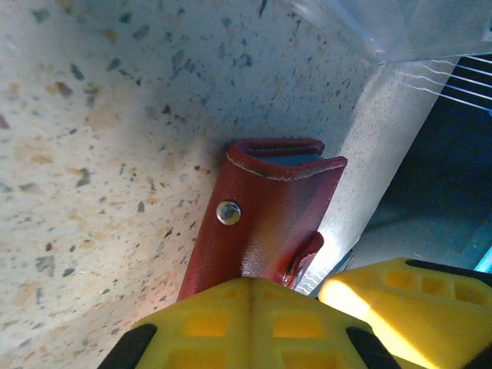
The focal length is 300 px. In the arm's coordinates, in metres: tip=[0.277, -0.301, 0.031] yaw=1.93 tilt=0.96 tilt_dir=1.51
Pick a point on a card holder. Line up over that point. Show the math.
Card holder: at (265, 219)
Going straight down, the gripper lands at: (201, 256)
Gap right in the image ~ 0.011 m
Gap up in the image ~ 0.025 m
Image right, in the arm's axes = (cos(yaw), sin(yaw)) = (cos(1.93), sin(1.93)) = (-0.352, 0.936)
Image up, in the arm's axes = (-sin(yaw), cos(yaw)) = (-0.936, -0.352)
Move = gap right * image right + gap up * image up = 0.011 * (-0.352, 0.936) + 0.025 * (-0.936, -0.352) = (-0.027, 0.001) m
New position = tip + move = (0.277, -0.301) + (-0.027, 0.001) = (0.250, -0.300) m
Distance to move = sqrt((-0.027)**2 + 0.001**2) = 0.027 m
Lined up to begin with (within 0.02 m)? 0.027 >= 0.02, so no
